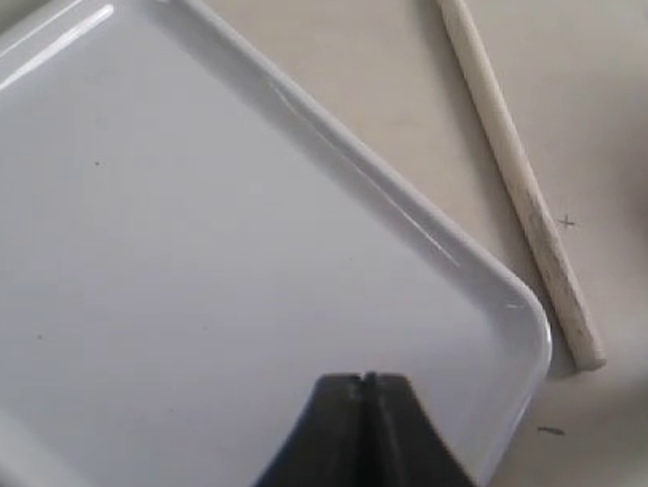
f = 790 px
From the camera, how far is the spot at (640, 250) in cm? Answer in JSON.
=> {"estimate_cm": 40.1}
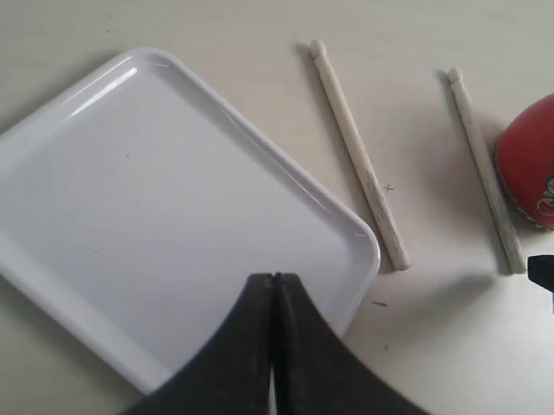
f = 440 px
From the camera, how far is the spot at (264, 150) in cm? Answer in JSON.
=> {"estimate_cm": 35.6}
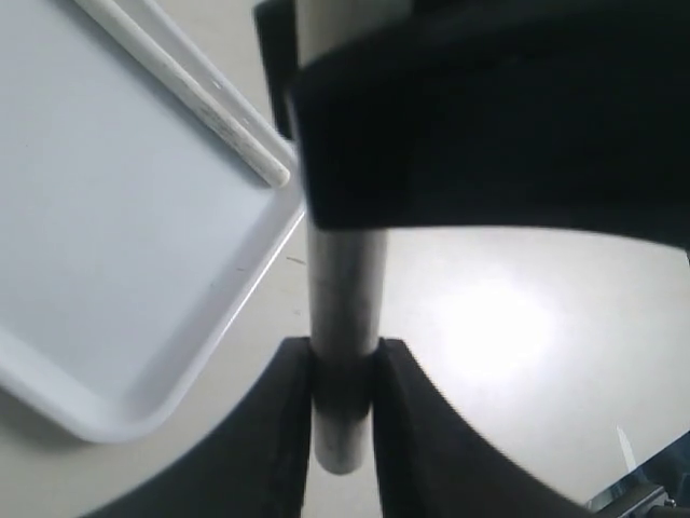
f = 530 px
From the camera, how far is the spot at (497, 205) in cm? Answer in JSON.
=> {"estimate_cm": 6.5}
